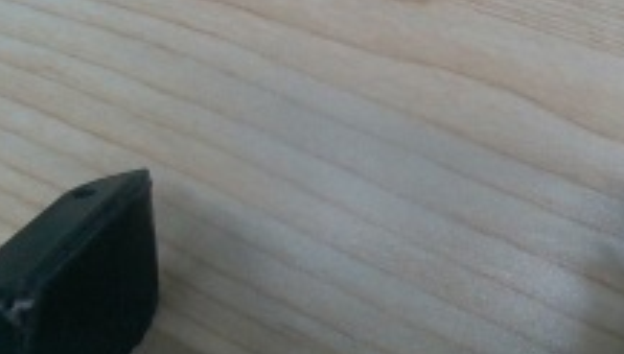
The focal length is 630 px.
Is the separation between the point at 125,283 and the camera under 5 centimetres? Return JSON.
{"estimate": false}
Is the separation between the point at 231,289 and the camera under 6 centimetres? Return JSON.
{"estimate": false}
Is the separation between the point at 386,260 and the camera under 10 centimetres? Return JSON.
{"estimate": false}
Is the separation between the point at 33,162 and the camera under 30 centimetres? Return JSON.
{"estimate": true}
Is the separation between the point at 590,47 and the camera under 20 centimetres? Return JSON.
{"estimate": true}
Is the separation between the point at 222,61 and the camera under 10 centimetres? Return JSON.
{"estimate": false}
